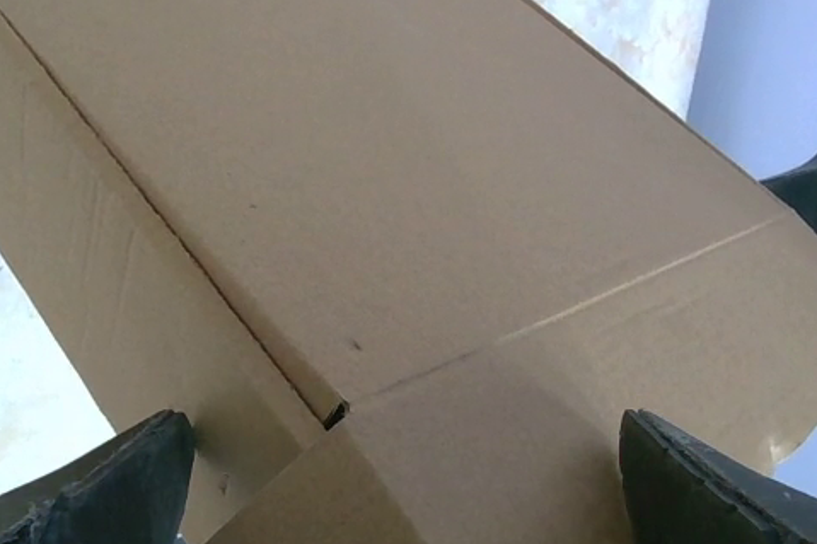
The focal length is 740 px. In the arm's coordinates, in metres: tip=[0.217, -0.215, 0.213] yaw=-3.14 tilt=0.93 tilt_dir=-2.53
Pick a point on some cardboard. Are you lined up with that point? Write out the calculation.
Cardboard: pixel (377, 241)
Going straight down, the gripper lands at: (402, 423)
Gap right in the image ~ 0.019 m (measured in the arm's xy plane; from this camera angle, the point appears left of the landing spot)
Gap up in the image ~ 0.029 m
Image right, in the arm's axes = (cos(yaw), sin(yaw)) = (cos(-3.14), sin(-3.14)) = (-1.000, -0.002)
Image up, in the arm's axes = (-sin(yaw), cos(yaw)) = (0.002, -1.000)
Move = gap right * image right + gap up * image up = 0.019 * (-1.000, -0.002) + 0.029 * (0.002, -1.000) = (-0.019, -0.029) m
New position = tip + move = (0.217, -0.215) + (-0.019, -0.029) = (0.198, -0.244) m
Length of the move = sqrt((-0.019)**2 + (-0.029)**2) = 0.035 m
Lined up (within 0.02 m)? 0.035 >= 0.02, so no
